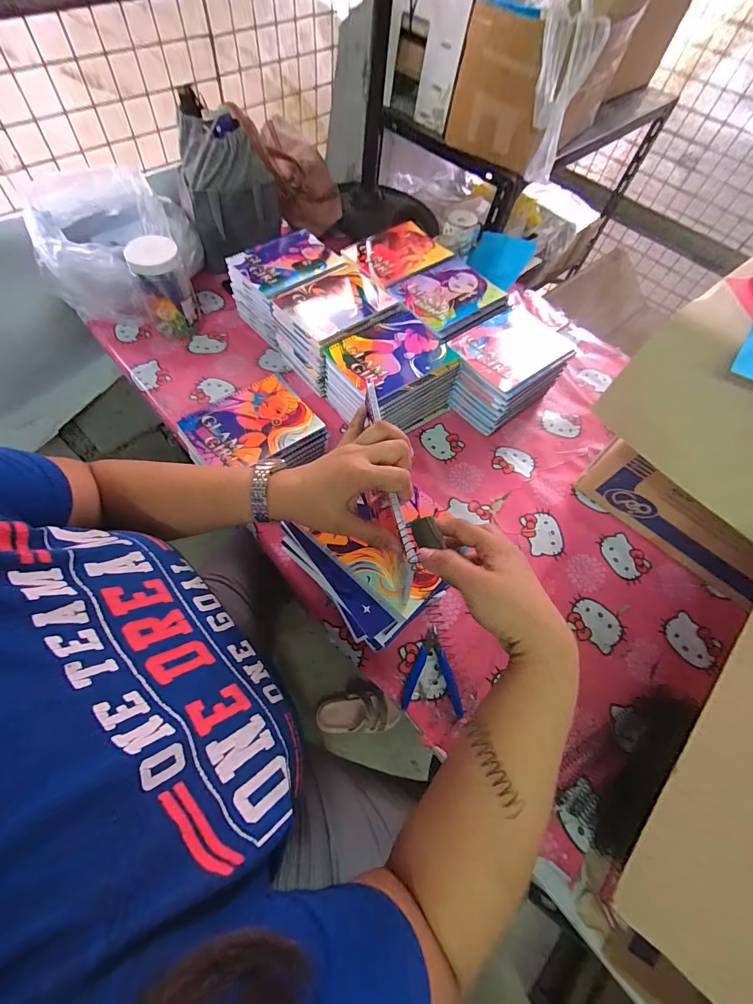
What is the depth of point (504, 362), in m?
0.680
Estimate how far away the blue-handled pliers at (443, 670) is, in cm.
54.8
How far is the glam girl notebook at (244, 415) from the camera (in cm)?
63.2
